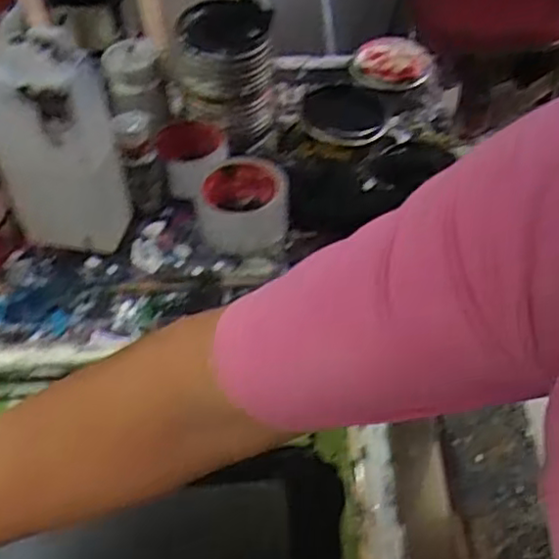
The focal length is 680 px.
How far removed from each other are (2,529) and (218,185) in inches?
16.68

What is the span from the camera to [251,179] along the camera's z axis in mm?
721

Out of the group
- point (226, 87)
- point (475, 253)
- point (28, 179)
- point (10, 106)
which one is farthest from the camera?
point (226, 87)

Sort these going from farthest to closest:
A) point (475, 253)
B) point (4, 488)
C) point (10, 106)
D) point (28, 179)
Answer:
point (28, 179), point (10, 106), point (4, 488), point (475, 253)

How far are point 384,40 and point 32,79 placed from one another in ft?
1.78

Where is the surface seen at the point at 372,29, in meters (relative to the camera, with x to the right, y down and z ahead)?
(0.288, -0.773, 2.105)

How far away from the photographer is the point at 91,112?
23.84 inches

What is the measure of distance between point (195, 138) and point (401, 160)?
0.781ft

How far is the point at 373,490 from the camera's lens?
1.600 ft

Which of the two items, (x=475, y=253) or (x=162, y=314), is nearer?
(x=475, y=253)

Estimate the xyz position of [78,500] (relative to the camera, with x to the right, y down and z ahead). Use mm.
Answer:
(-113, 124, 382)

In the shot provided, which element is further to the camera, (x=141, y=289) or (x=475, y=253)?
(x=141, y=289)

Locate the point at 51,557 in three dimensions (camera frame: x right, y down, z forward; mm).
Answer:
(-163, 199, 486)

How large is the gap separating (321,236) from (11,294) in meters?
0.32

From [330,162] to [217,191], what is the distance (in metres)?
0.13

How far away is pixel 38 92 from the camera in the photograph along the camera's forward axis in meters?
0.55

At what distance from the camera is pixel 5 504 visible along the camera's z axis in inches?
14.86

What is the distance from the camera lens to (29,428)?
0.38 meters

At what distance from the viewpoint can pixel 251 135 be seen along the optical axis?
2.601 feet

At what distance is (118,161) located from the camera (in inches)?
25.99

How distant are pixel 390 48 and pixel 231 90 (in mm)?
295

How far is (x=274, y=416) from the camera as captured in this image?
0.35m

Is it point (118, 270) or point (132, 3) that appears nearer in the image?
point (118, 270)
